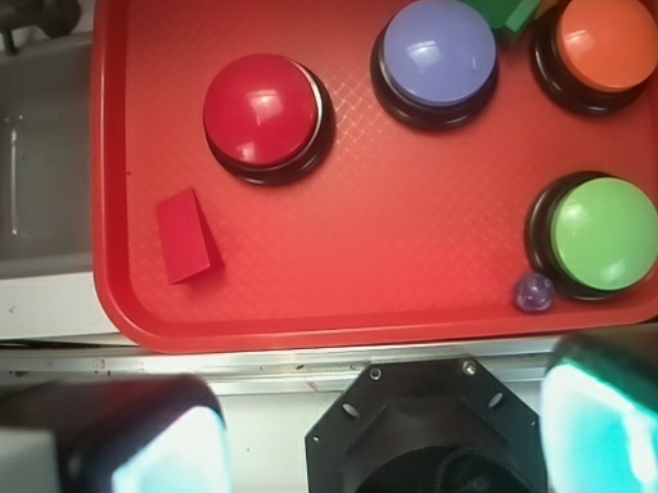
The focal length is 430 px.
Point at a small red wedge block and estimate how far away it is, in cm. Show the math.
Position in the image: (188, 235)
Opposite edges: (161, 245), (207, 227)
Size in the image = √((207 − 161)² + (245 − 227)²) = 49 px
True size ≈ 3.4 cm
Depth = focal length × true size ÷ size in the image = 430 × 3.4 ÷ 49 = 29.8 cm
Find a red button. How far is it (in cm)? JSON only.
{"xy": [260, 114], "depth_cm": 25.4}
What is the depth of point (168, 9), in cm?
29.4
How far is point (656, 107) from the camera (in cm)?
29.2
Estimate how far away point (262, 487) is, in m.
0.28
